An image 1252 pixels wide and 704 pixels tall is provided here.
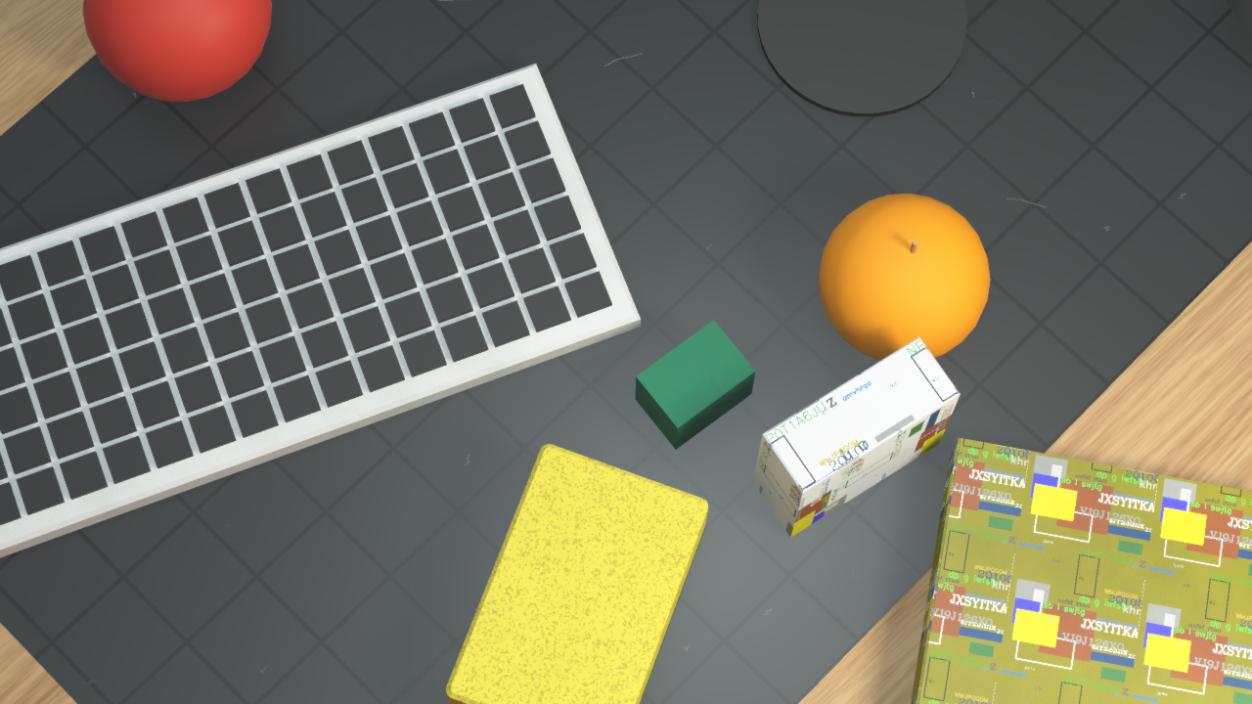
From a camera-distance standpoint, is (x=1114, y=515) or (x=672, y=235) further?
(x=672, y=235)

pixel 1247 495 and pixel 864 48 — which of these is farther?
pixel 864 48

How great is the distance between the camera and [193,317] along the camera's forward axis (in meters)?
1.121

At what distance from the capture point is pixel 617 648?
1053mm

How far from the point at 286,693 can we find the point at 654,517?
0.171m

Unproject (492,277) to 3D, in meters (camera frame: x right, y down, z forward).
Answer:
(-0.058, -0.032, 1.125)

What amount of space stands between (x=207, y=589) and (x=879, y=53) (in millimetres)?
383

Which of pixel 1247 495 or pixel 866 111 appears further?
pixel 866 111

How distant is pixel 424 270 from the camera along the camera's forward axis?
112.6 centimetres

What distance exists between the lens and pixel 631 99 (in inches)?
46.09

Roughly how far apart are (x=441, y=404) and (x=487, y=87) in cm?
14.5

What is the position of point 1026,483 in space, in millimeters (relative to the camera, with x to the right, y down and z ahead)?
(167, 55, 1083)

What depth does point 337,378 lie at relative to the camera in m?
1.109

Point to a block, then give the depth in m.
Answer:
(694, 384), 1.094 m

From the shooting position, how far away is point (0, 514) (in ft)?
3.574

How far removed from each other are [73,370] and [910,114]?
0.386m

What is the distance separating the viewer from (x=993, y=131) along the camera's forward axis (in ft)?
3.829

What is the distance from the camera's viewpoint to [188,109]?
116.8 cm
